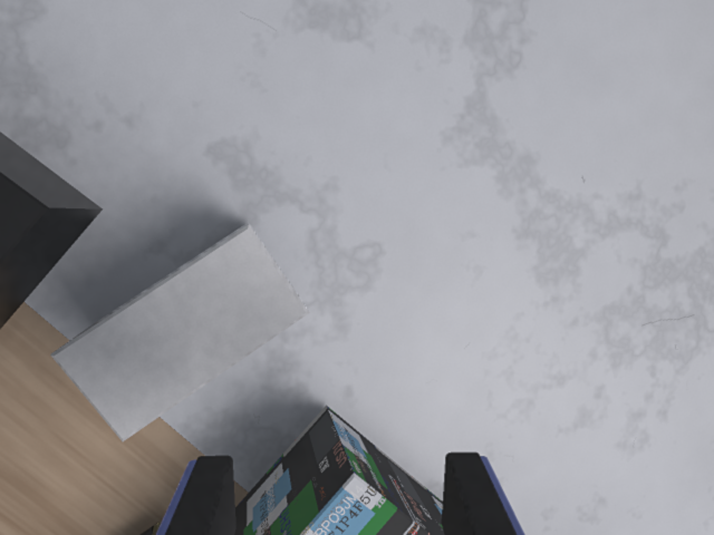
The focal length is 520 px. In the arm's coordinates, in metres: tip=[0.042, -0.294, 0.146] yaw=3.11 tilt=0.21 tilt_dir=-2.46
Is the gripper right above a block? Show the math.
Block: pixel (181, 332)
Going straight down, the gripper lands at: (300, 370)
Error right in the picture ≈ -0.047 m
Error up in the picture ≈ 0.032 m
Picture right, in the arm's axes = (cos(yaw), sin(yaw)) = (cos(3.11), sin(3.11)) = (-1.000, 0.032)
Picture up, in the arm's axes = (-sin(yaw), cos(yaw)) = (-0.032, -1.000)
Move = error right · picture right + error up · picture up = -0.047 · (-1.000, 0.032) + 0.032 · (-0.032, -1.000) = (0.046, -0.034) m
Target = tip + move = (0.042, -0.294) + (0.046, -0.034) = (0.088, -0.328) m
Length of the move = √(0.046² + (-0.034)²) = 0.057 m
Lined up (within 0.02 m)? 0.057 ≥ 0.02, so no
